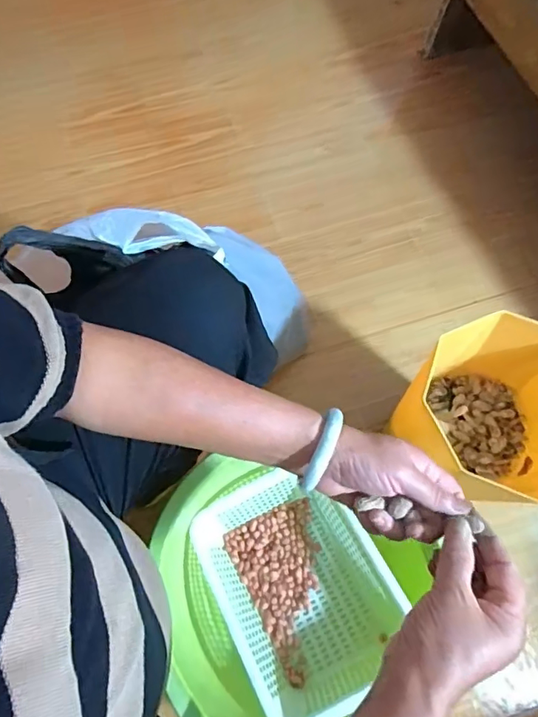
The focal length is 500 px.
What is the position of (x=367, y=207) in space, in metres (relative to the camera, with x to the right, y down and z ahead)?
(0.186, -0.292, 1.012)

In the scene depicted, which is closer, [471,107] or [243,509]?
[243,509]

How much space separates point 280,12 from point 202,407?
3.947 ft

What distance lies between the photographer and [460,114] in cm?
114.1

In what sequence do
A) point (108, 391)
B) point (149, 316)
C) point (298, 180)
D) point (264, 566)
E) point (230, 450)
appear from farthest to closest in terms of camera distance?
1. point (298, 180)
2. point (264, 566)
3. point (149, 316)
4. point (230, 450)
5. point (108, 391)

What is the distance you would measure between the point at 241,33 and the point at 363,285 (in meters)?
0.688

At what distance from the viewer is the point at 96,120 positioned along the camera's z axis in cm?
106.4

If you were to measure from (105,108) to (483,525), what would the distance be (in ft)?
3.555

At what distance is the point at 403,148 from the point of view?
3.614 feet

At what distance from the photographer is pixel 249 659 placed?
0.643m

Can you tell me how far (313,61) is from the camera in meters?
1.151

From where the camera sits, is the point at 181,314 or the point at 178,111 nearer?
the point at 181,314

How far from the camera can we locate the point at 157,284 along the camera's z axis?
18.16 inches

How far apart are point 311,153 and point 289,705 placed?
95.6 cm

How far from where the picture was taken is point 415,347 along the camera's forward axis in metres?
0.901

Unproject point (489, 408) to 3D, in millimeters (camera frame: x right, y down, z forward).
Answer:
(306, 72, 744)

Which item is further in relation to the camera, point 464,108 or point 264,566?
point 464,108

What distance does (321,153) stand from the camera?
1.052m

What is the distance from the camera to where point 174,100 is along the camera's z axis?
43.03 inches

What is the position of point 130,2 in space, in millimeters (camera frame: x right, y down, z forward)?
(-341, -863, 1211)

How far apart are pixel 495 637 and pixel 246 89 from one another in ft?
3.637

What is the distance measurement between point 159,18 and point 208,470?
1.093 meters

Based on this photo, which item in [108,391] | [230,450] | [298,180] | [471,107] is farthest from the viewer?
[471,107]
